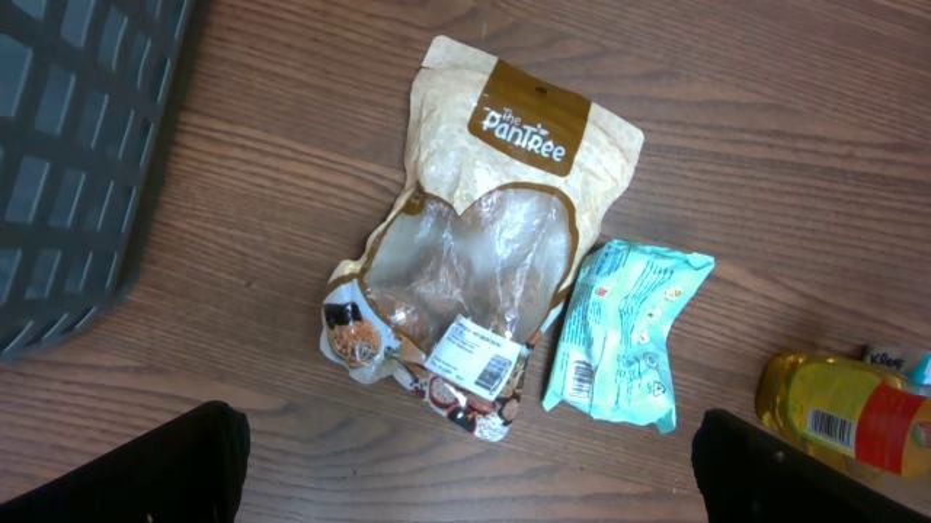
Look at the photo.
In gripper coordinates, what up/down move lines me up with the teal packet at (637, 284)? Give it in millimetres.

For the arm to point straight at the teal packet at (637, 284), its up/down shift in the gripper's own frame is 66 mm down.

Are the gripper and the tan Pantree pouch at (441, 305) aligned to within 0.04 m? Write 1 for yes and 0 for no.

0

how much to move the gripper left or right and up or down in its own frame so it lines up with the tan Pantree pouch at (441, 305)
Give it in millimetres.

The sideways and vertical offset from the gripper's axis to the tan Pantree pouch at (441, 305) is 14 mm left and 73 mm down.

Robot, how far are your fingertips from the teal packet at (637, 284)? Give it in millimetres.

Around 220 mm to the teal packet at (637, 284).

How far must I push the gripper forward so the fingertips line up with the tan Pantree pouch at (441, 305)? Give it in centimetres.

The tan Pantree pouch at (441, 305) is 16.7 cm ahead.

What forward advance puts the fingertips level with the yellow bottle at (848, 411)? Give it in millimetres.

131 mm in the pointing direction.

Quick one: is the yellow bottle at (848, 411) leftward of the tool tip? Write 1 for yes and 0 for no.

0

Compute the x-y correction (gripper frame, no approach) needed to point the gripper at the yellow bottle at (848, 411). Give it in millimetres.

The alignment correction needed for the yellow bottle at (848, 411) in gripper coordinates is 217 mm right and 121 mm down.

